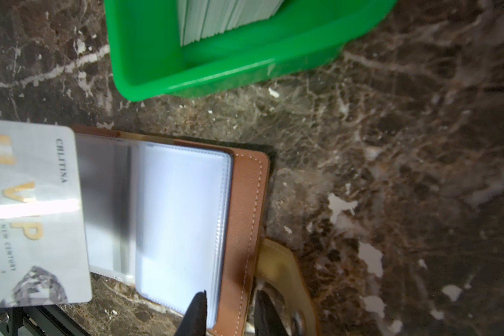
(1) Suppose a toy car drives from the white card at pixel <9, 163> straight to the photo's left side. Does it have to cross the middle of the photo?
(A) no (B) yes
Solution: A
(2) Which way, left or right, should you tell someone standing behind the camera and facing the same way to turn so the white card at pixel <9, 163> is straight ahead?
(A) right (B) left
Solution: B
